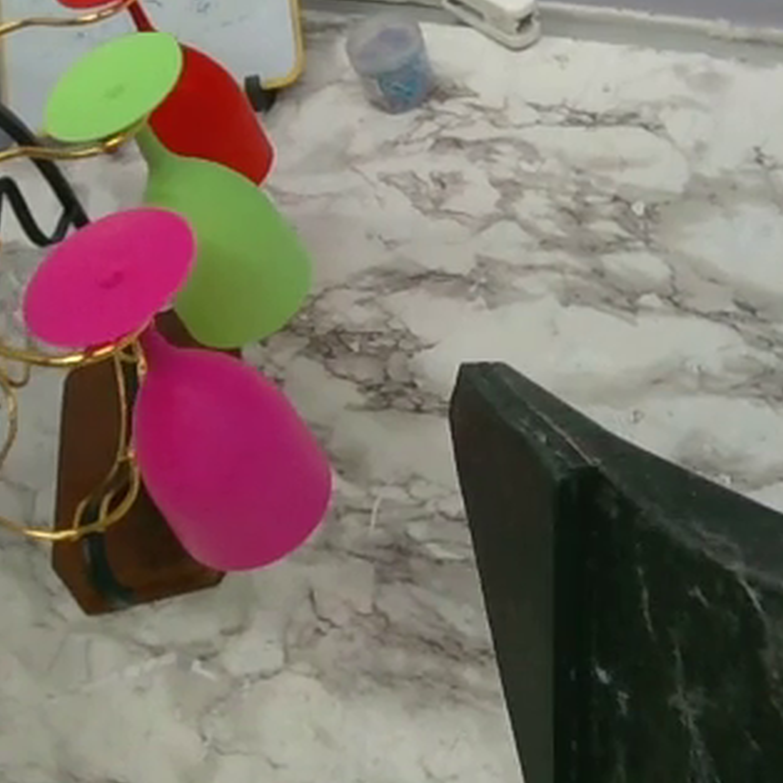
For a two-finger grasp, how wide is the small jar? Answer: 5.3 centimetres
What size is the small jar along its longest edge? Answer: 8.1 centimetres
